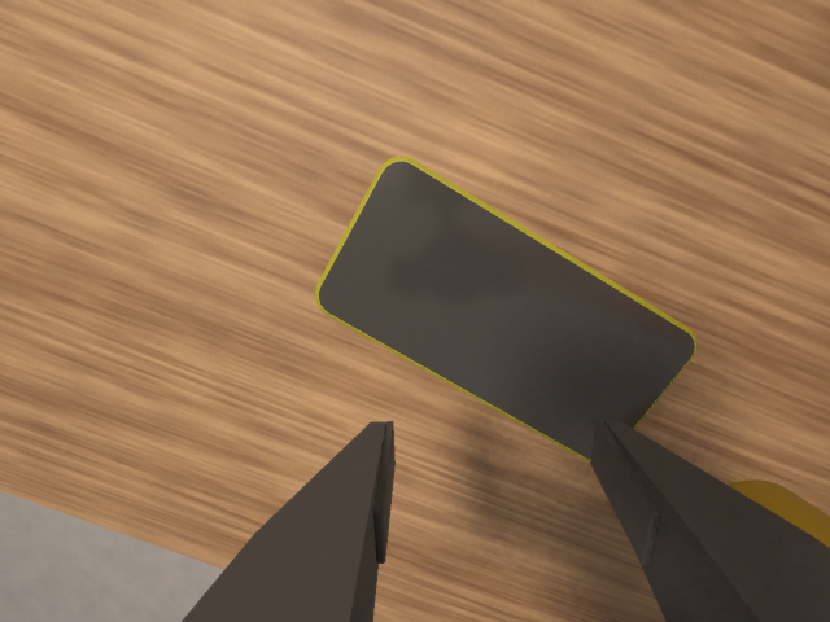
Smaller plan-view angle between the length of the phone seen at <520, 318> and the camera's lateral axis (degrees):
30
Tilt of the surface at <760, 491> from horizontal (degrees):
82
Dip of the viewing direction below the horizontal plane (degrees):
74
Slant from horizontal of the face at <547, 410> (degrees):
0
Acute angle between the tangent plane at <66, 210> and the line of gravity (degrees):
90
